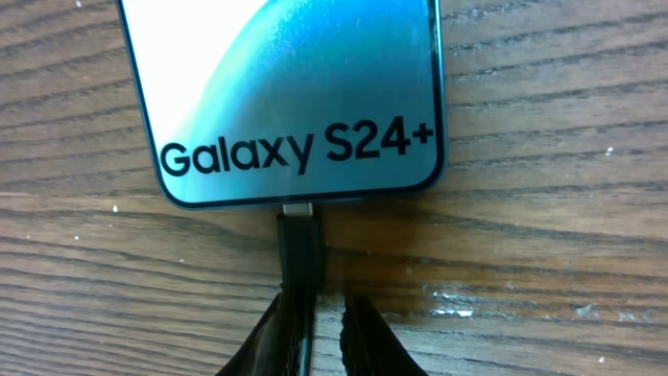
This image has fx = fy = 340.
hey which is further back, the point at (x=588, y=18) or the point at (x=114, y=169) the point at (x=114, y=169)
Give an estimate of the distance between the point at (x=588, y=18) and the point at (x=386, y=138). 5.1 centimetres
What's the distance from my viewpoint to the point at (x=139, y=306)? 11.2 centimetres
What's the spatial distance between the point at (x=114, y=169) and the point at (x=552, y=242)? 12.5 centimetres
Can you tell how far the point at (x=552, y=242) is from the camera? 8.6 centimetres
Can you tell how far the point at (x=199, y=180) is from the camera? 9.0 centimetres
